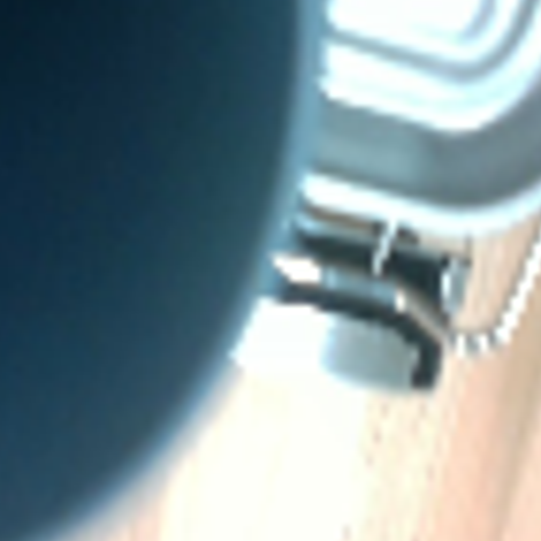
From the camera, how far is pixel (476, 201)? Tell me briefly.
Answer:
I'd estimate 11.2 inches.
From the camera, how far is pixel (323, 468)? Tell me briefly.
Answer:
I'd estimate 13.7 inches.
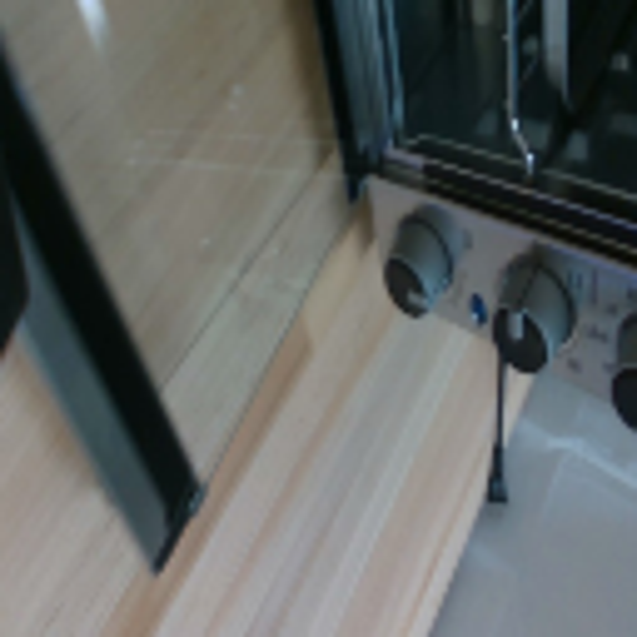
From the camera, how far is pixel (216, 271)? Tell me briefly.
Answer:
I'd estimate 11.7 inches.
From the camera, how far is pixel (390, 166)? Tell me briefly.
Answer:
I'd estimate 13.4 inches.
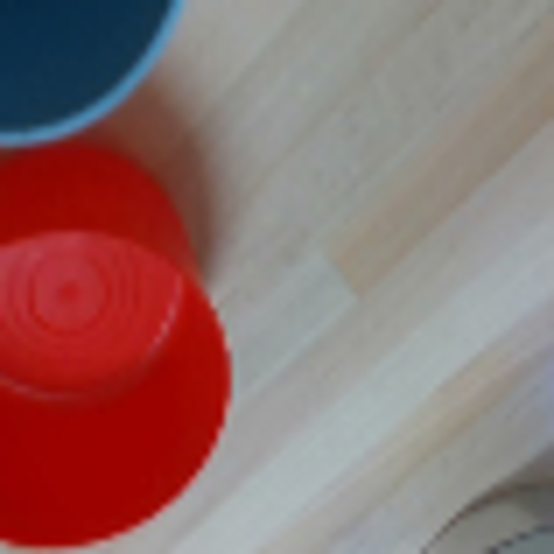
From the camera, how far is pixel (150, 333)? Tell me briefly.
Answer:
I'd estimate 13.7 inches.
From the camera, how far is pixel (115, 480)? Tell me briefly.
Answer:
I'd estimate 13.5 inches.
